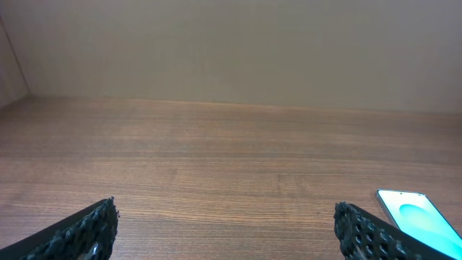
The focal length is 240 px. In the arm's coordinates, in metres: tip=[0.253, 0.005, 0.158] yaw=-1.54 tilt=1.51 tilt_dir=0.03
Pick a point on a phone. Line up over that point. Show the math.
Phone: at (413, 213)
Spot straight below the gripper: below the image
Error right in the image: about 0.254 m
Error up in the image: about 0.156 m
Image right, in the arm's axes = (cos(yaw), sin(yaw)) = (cos(-1.54), sin(-1.54)) = (0.031, -1.000)
Image up, in the arm's axes = (-sin(yaw), cos(yaw)) = (1.000, 0.031)
Move = error right * image right + error up * image up = 0.254 * (0.031, -1.000) + 0.156 * (1.000, 0.031) = (0.164, -0.249) m
New position = tip + move = (0.253, 0.005) + (0.164, -0.249) = (0.417, -0.244) m
Length of the move = sqrt(0.164^2 + (-0.249)^2) = 0.298 m
Lined up before the move (within 0.02 m)? 0.298 >= 0.02, so no
